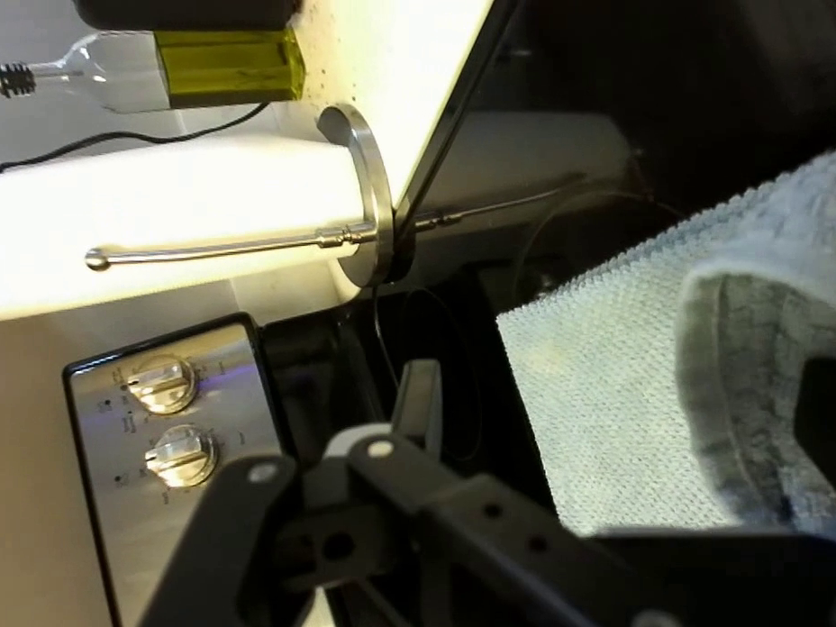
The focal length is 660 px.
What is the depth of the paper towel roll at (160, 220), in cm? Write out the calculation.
Real span ≈ 11.4 cm
Opposite edges: (147, 148), (173, 287)
Span in the image = sqrt((173 - 147)^2 + (287 - 148)^2) = 141 px
Depth = focal length * real span / span in the image = 660 * 11.4 / 141 = 53.4 cm
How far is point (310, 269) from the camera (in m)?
0.775
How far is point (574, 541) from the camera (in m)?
0.087
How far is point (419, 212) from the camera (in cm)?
51.7
